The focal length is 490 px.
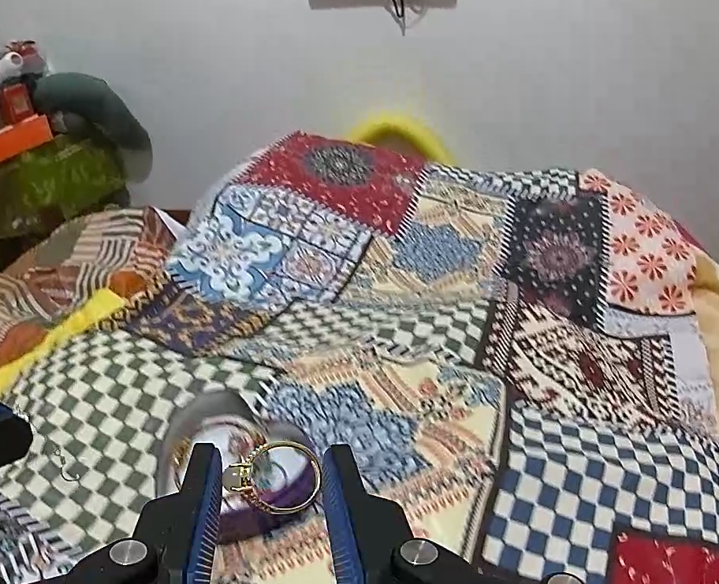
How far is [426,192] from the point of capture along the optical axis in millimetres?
702

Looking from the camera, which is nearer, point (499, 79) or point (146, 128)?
point (499, 79)

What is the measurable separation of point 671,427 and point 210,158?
1.580m

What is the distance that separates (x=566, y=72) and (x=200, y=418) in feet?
4.214

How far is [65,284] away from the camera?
0.912 meters

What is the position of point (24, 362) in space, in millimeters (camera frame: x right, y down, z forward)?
(-376, 74, 454)

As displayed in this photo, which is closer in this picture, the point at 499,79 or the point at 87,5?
the point at 499,79

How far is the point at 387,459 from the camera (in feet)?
0.964

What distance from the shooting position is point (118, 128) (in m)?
1.475

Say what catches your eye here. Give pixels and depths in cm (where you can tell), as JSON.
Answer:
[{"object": "gold ring", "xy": [283, 477]}, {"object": "small silver hook", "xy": [65, 462], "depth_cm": 28.3}, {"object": "orange box", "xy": [8, 146], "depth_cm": 117.4}]

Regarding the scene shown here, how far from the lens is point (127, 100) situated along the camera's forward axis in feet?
5.002

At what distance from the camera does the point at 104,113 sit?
1.402 metres

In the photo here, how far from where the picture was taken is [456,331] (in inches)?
15.95

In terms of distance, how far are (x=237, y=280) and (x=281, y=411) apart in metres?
0.249

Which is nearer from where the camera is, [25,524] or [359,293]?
[25,524]

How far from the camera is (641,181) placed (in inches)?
48.83

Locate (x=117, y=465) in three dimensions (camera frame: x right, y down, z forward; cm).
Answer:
(-16.5, 12.0, 29.3)

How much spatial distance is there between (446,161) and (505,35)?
42.2 centimetres
